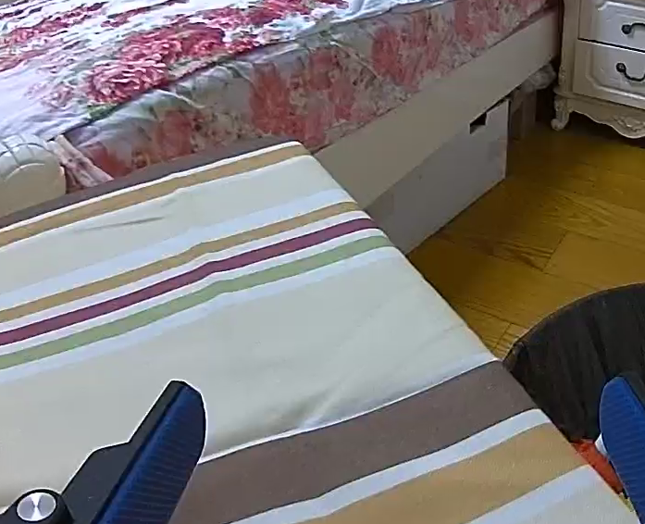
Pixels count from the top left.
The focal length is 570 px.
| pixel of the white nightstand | 644,52 |
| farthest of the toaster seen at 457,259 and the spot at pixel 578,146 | Toaster not visible. |
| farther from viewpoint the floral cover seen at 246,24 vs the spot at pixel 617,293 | floral cover seen at 246,24 |
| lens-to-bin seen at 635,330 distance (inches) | 13 |
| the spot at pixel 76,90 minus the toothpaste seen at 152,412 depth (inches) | Not in view. |
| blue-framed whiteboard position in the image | Not in frame. |
